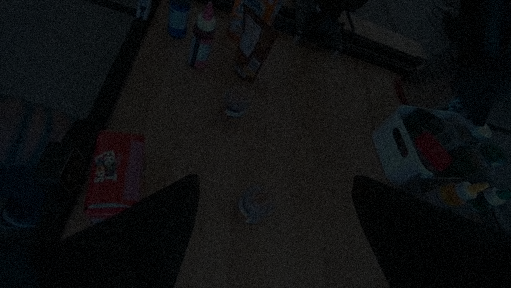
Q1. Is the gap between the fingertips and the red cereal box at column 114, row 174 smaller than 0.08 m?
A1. Nope

